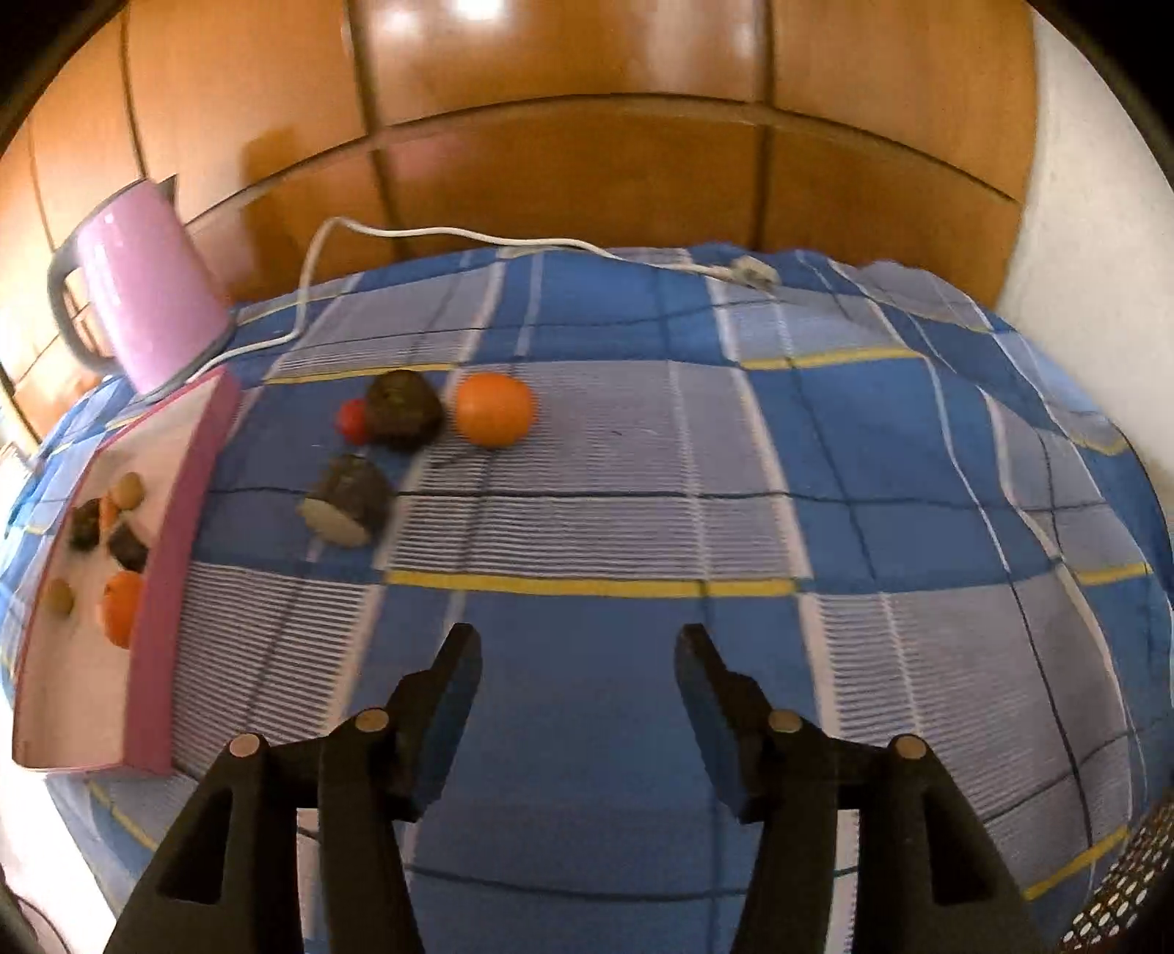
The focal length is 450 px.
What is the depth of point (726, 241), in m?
0.399
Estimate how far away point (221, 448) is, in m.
0.243
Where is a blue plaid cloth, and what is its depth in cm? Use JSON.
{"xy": [902, 525], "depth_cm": 17.5}
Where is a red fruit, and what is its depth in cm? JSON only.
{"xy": [352, 415], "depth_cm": 22.0}
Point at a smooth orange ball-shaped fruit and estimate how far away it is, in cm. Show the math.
Pixel: (495, 409)
Edges: (453, 409), (536, 409)
Apparent span = 536 - 453 = 83 px
Actual span ≈ 3.9 cm
Distance = focal length * actual span / apparent span = 450 * 3.9 / 83 = 21.1 cm
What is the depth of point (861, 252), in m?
0.374
